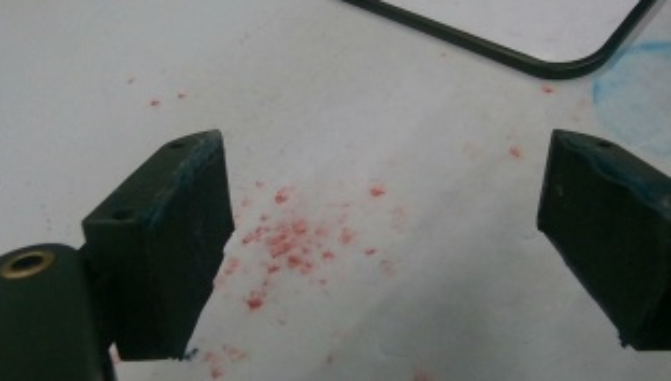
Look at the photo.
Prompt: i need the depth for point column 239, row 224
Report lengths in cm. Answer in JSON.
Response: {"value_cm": 15.6}

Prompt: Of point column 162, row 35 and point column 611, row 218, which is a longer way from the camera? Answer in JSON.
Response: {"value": "point column 162, row 35"}

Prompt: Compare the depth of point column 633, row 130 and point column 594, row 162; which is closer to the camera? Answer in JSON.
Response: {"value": "point column 594, row 162"}

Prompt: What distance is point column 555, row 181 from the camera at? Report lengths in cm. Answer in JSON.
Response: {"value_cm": 9.7}

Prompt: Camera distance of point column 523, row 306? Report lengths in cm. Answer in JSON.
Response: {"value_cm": 11.8}

